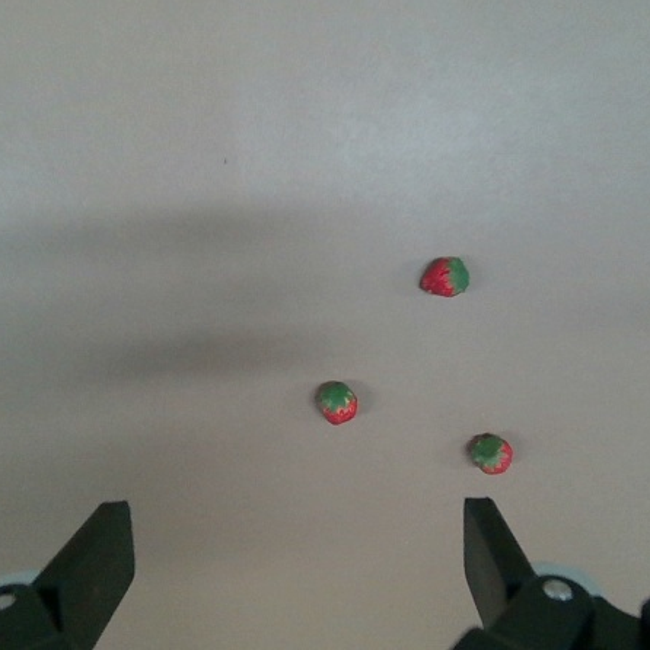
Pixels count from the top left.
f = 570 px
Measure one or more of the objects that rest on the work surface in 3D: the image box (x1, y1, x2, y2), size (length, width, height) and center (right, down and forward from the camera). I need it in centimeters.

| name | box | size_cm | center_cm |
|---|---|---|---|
| red strawberry | [420, 257, 469, 297] | [3.4, 2.8, 2.6] | [9.3, -3.9, 43.8] |
| red strawberry | [316, 382, 359, 426] | [3.0, 2.9, 2.4] | [1.0, 6.2, 46.7] |
| red strawberry | [469, 433, 514, 475] | [3.0, 2.8, 2.6] | [14.0, 10.7, 47.9] |

